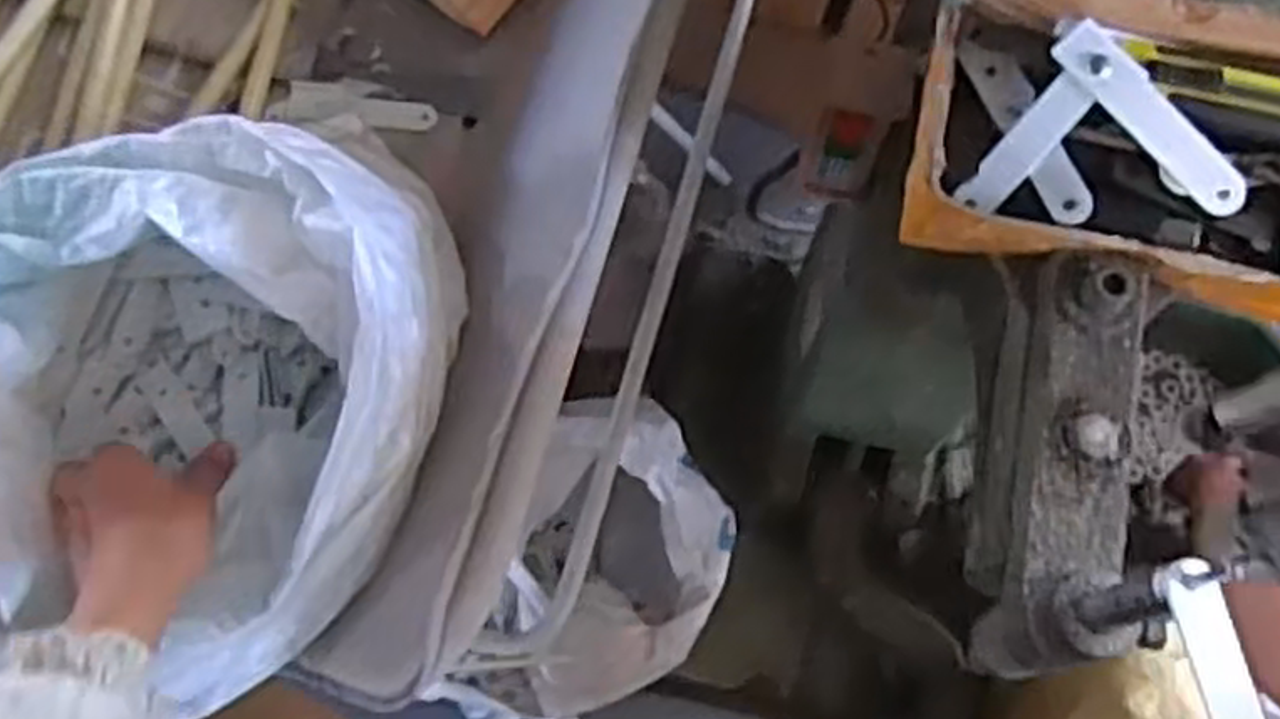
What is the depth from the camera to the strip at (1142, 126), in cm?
49.0
